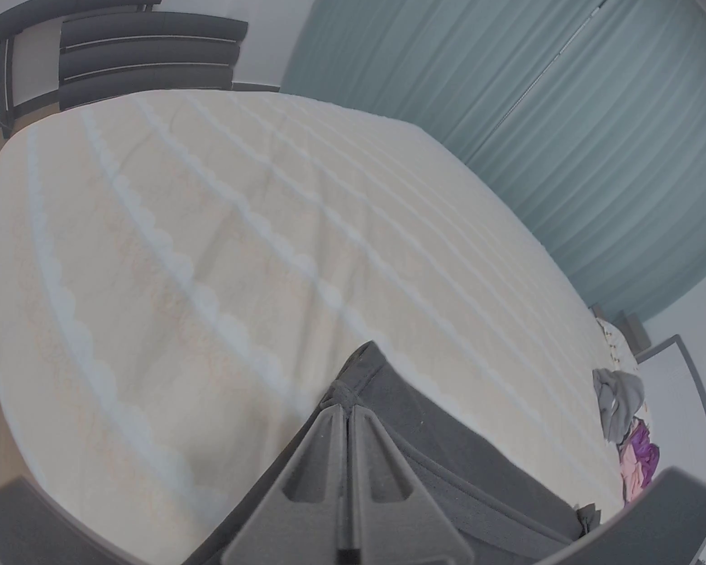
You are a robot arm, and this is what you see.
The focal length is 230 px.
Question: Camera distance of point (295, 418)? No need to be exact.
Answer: Around 12 cm.

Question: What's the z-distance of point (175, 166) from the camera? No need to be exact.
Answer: Around 18 cm.

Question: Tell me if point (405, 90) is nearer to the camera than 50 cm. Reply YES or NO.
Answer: NO.

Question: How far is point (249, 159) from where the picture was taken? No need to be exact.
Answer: Around 24 cm.

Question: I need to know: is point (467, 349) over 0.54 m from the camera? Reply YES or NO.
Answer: NO.

